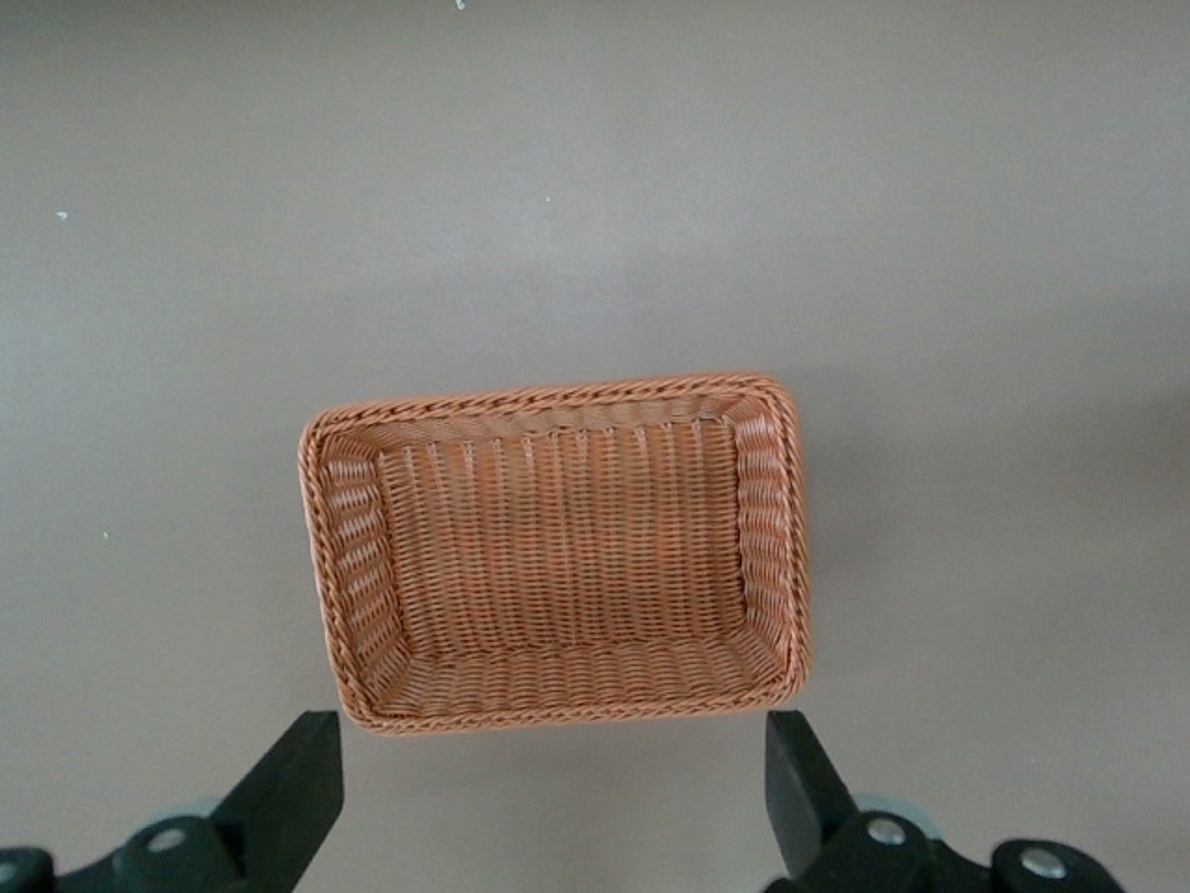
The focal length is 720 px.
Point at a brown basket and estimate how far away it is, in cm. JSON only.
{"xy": [581, 553], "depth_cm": 56.4}
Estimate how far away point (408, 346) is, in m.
0.545
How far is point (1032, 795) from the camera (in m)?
0.594
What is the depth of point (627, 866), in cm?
60.9
